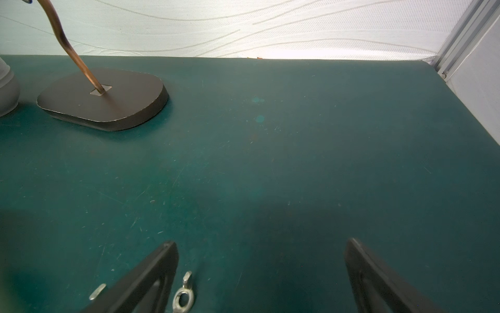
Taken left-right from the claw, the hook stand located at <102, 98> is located 9.6 inches to the left.
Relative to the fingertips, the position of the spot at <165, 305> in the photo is lower.
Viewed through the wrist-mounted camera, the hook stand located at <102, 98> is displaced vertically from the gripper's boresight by 1.4 inches up.
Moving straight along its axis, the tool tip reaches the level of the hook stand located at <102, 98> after 9.1 inches.
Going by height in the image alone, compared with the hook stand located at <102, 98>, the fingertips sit lower.
